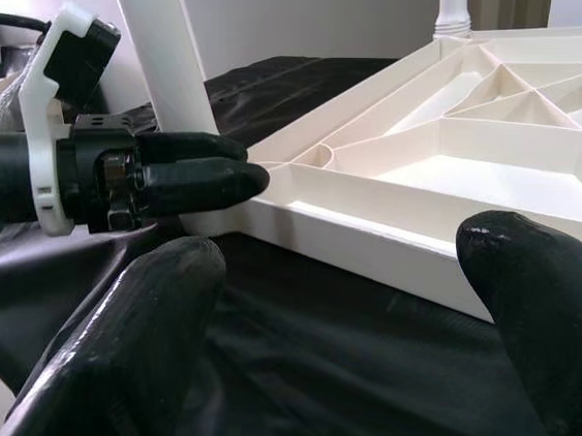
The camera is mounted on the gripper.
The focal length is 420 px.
Range to pixel 453,88? Answer in centimetres.

46.6 centimetres.

Give the depth of pixel 167,8 relative to the camera. Answer in centimetres.

26.2 centimetres.

Can you tell how far pixel 265,183 is from the camera? Answer in centimetres.

23.3 centimetres.

Range to pixel 441,361? Answer in centimetres.

17.8 centimetres.

